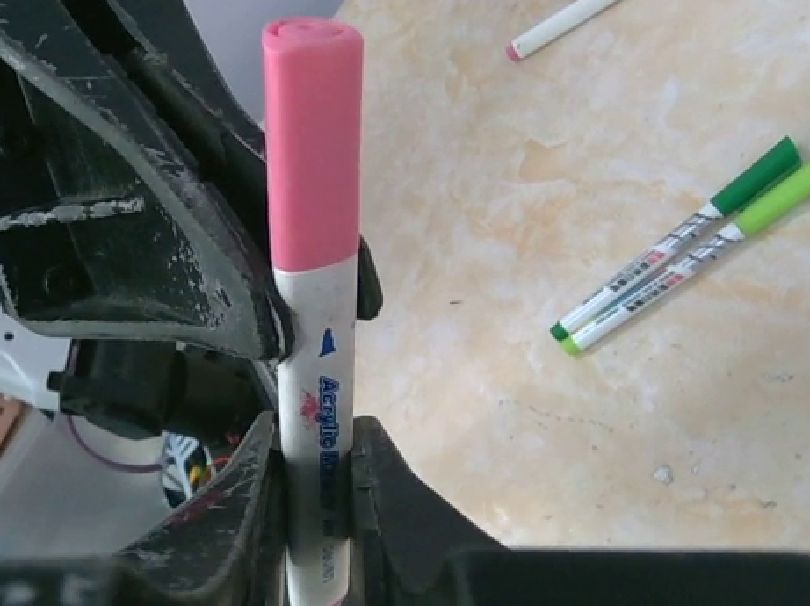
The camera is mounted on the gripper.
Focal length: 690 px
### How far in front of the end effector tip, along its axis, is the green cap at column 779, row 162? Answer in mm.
About 177 mm.

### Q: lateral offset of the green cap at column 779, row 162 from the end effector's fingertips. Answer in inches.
From here, 8.0 in to the right.

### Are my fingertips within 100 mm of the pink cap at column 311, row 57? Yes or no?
yes

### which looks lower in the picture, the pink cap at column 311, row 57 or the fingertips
The fingertips are lower in the picture.

